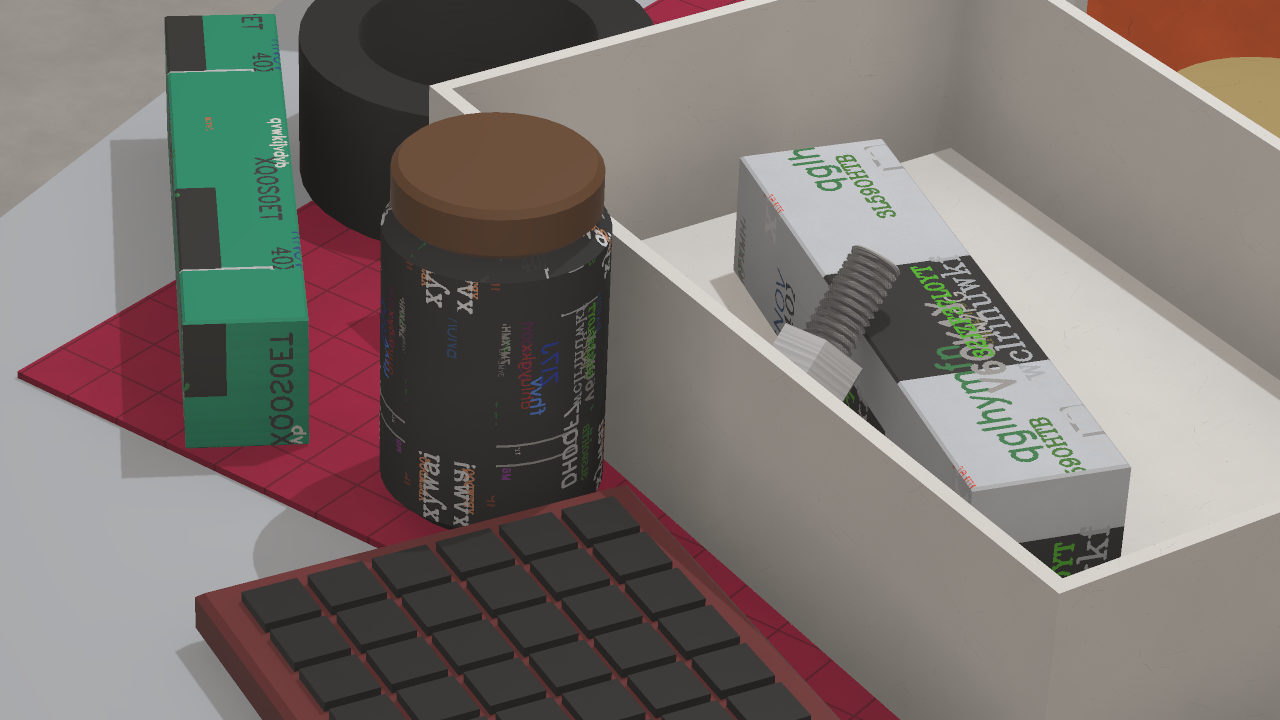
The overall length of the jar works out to 11.2 centimetres.
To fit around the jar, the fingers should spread 6.2 centimetres.
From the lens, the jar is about 112.4 centimetres away.
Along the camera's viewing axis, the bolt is 117.4 centimetres out.
